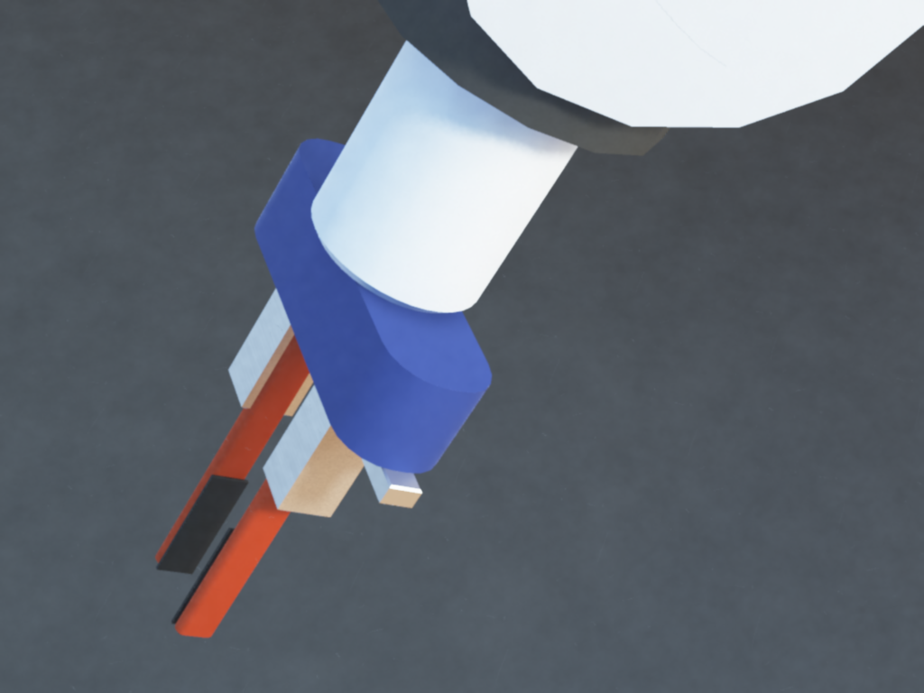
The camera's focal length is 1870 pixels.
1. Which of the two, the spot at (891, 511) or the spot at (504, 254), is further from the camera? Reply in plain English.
Ranking the spot at (891, 511) and the spot at (504, 254) by depth, the farther comes out as the spot at (891, 511).
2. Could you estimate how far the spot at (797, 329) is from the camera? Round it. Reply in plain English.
The spot at (797, 329) lies at roughly 204 cm from the camera.
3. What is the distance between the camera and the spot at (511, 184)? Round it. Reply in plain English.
The spot at (511, 184) sits 42 cm from the camera.
